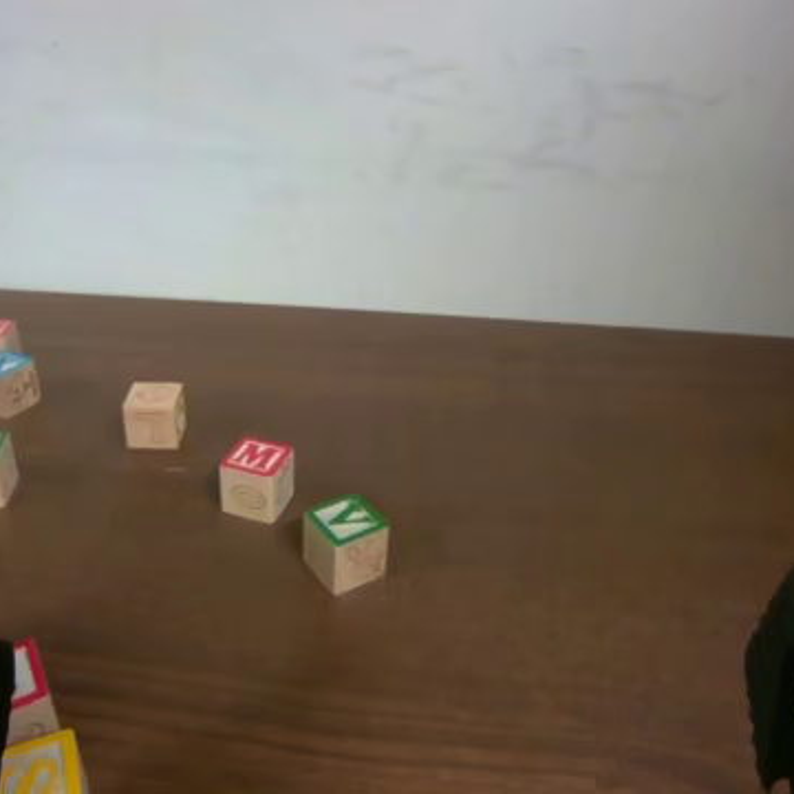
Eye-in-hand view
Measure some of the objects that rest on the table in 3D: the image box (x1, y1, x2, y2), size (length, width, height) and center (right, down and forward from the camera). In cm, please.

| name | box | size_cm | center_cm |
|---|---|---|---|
| wooden alphabet block | [302, 496, 390, 596] | [3.1, 3.0, 3.1] | [-2.5, 7.2, 34.2] |

